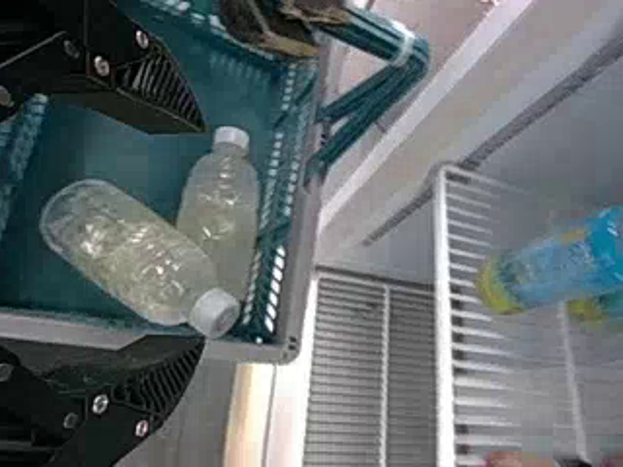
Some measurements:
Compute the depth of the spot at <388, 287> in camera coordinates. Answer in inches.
Roughly 35.2 in from the viewpoint.

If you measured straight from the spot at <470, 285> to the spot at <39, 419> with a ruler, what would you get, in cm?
Just about 42.5 cm.

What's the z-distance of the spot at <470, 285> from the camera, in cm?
Roughly 45.7 cm.

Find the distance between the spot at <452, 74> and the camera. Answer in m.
Close to 0.382 m.

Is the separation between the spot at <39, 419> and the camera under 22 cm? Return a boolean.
True

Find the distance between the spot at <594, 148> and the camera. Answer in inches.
16.6 in or so.

